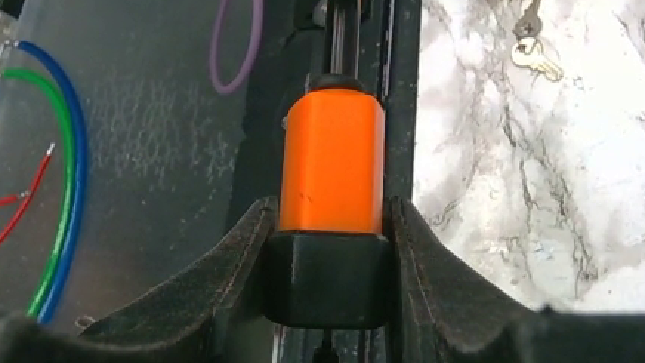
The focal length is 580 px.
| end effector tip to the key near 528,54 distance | 291 mm |
